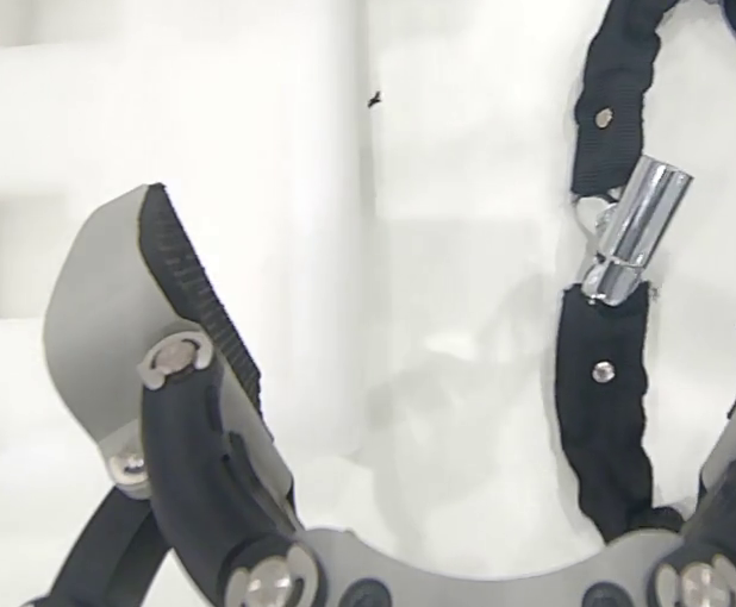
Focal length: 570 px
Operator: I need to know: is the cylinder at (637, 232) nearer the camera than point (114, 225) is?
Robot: No
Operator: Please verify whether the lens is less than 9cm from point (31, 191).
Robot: No
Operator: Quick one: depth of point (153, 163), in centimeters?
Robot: 18.9cm
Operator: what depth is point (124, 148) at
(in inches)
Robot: 7.5in
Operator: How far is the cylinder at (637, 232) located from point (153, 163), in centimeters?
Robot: 15.3cm
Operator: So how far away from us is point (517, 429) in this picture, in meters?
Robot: 0.200m
